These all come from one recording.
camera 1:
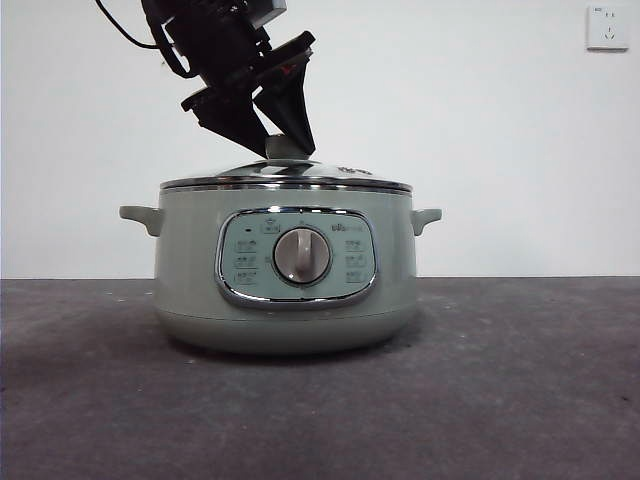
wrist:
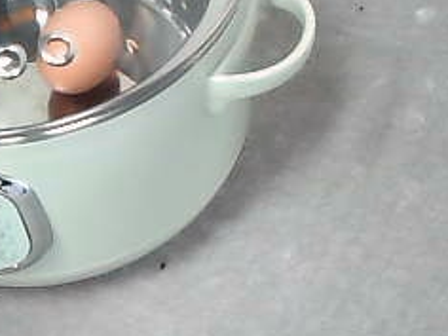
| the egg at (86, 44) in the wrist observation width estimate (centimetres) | 4.8 |
